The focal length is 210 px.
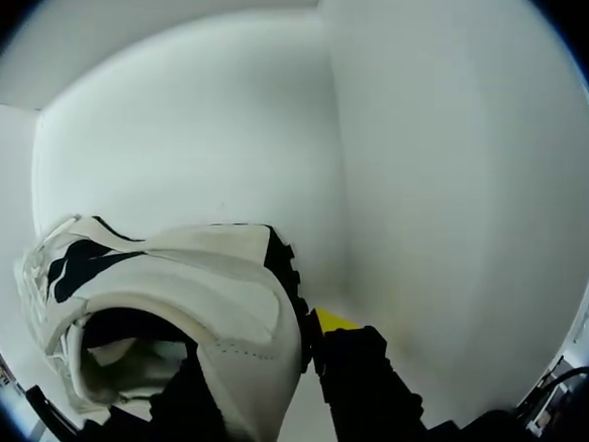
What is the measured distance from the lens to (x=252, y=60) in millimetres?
118

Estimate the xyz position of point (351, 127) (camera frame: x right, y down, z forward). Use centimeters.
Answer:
(3.4, -5.5, 11.5)

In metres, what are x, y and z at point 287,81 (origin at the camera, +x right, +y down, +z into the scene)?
(-0.004, -0.095, 0.123)

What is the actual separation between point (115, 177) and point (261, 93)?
0.419 ft

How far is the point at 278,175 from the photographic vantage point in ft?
0.433

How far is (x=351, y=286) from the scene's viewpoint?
139 mm

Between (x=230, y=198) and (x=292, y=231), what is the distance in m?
0.045

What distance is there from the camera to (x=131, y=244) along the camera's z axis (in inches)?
4.90

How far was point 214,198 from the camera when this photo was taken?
13.1cm

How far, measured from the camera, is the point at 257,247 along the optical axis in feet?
0.400

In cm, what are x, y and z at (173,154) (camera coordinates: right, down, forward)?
(-8.2, -4.6, 12.4)

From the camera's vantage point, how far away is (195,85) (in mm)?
117

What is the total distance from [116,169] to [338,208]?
171mm

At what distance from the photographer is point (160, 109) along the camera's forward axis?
0.117 metres

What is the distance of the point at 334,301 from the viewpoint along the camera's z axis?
14.7 cm

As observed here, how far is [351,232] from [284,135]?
7.5 cm

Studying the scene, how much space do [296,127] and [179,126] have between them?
0.264 feet

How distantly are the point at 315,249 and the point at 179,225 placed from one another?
95mm
